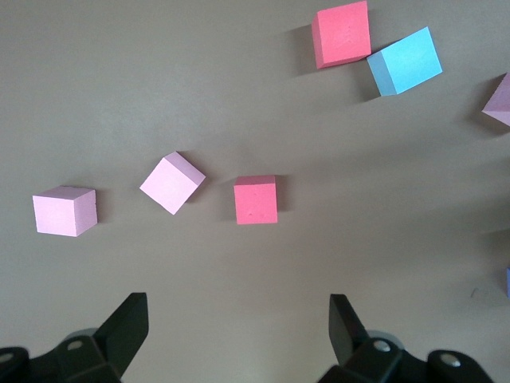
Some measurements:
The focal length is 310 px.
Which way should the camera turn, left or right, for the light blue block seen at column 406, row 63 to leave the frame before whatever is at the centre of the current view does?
Left.
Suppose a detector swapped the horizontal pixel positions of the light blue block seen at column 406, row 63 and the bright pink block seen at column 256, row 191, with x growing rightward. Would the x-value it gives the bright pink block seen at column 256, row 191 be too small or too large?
Too large.
